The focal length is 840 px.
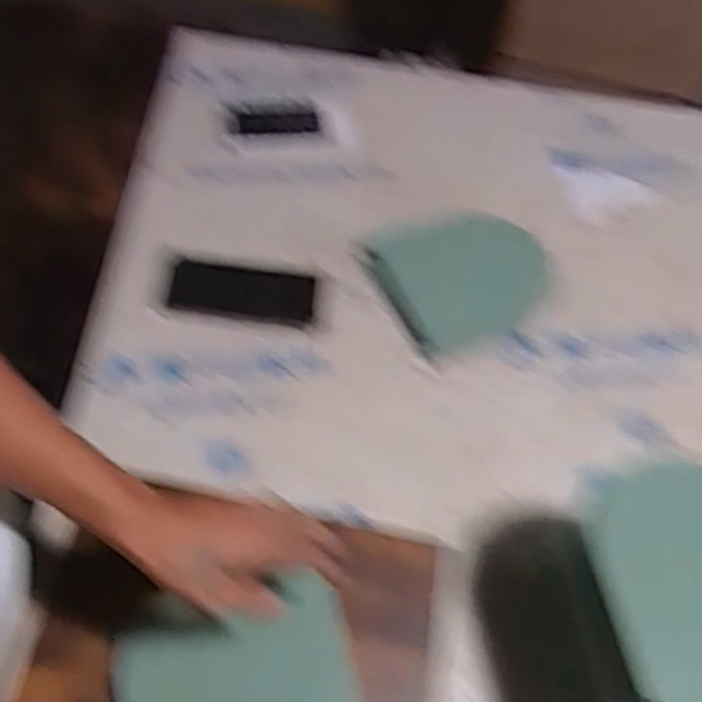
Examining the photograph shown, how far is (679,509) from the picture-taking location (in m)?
0.649

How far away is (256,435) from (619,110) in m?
0.641

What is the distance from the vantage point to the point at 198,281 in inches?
33.17

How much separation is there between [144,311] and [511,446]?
1.226 ft

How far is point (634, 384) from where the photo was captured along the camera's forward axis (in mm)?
856

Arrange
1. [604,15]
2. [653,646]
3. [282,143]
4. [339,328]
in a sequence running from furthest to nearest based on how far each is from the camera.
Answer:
[604,15]
[282,143]
[339,328]
[653,646]

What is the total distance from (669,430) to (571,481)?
11.9 centimetres

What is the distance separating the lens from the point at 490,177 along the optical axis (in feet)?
3.258

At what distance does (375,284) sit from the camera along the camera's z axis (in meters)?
0.886

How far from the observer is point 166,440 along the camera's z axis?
73.7 cm

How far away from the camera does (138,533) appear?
20.27 inches

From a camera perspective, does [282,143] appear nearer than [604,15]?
Yes

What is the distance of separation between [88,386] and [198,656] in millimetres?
272

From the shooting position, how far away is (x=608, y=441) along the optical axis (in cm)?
81.3

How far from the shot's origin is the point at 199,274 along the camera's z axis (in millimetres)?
847

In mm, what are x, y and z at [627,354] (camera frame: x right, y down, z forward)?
(272, 6, 877)

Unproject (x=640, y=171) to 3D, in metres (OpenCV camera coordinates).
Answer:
(0.333, -0.207, 1.045)

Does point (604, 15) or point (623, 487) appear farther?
point (604, 15)

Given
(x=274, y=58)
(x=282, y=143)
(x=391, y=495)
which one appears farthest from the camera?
(x=274, y=58)

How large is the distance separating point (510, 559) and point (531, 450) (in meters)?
0.118

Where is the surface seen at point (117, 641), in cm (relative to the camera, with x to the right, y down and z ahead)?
(-18.1, 22.4, 61.7)

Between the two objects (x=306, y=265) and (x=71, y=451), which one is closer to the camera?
(x=71, y=451)

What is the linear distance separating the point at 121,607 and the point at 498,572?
0.314 m
